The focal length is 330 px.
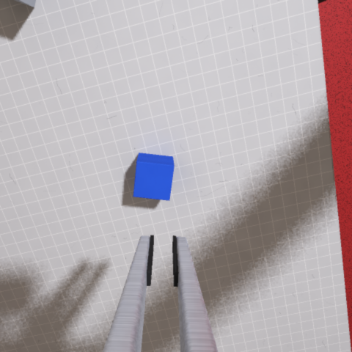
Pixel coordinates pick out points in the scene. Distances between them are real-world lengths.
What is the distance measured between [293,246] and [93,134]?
0.688 feet

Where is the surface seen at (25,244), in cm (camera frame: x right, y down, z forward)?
(-14.2, 6.5, 30.5)

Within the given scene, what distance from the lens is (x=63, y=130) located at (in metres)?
0.27

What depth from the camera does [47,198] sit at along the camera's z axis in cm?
29.2

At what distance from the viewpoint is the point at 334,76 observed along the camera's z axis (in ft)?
3.24

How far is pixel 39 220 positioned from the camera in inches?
11.73

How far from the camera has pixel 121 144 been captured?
0.28m

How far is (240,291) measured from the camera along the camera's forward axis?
0.33 metres

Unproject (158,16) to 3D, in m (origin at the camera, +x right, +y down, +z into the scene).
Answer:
(-0.014, -0.121, 0.251)

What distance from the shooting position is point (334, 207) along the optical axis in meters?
0.31

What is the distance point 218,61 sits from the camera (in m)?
0.26

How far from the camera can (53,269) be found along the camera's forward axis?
12.36 inches

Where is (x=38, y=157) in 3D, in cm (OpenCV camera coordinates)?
(-11.9, -1.6, 28.0)
